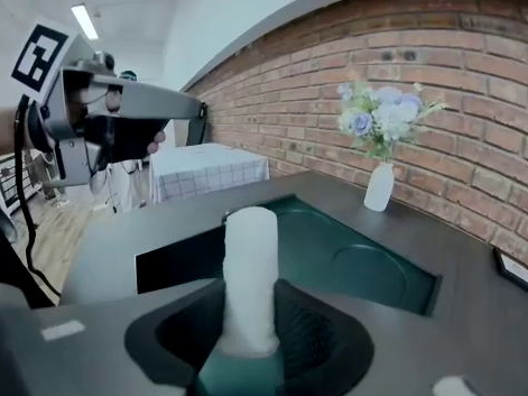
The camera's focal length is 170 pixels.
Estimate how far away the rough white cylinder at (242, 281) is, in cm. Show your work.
Physical size ≈ 3.2 cm
Endpoints: (225, 281), (275, 281)
Size in the image = 275 − 225 = 50 px
Depth = focal length × physical size ÷ size in the image = 170 × 3.2 ÷ 50 = 10.9 cm
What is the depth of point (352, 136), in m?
0.52
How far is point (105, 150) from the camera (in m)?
0.15
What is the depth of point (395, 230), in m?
0.30
